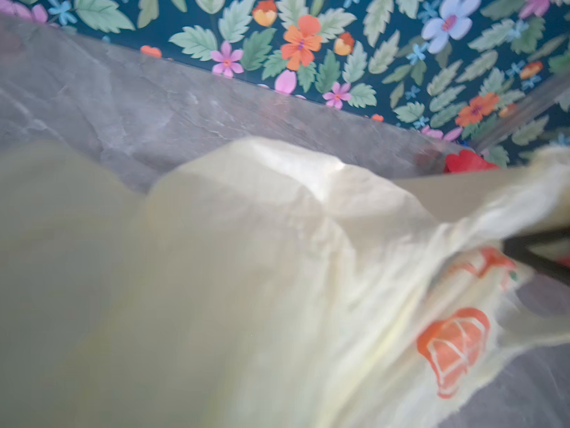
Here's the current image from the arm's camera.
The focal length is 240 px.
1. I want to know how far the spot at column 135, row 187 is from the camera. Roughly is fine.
Around 246 millimeters
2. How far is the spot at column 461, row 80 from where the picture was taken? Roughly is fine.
Around 579 millimeters
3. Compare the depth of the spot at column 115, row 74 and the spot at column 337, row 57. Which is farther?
The spot at column 337, row 57
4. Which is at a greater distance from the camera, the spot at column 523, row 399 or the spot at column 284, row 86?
The spot at column 284, row 86
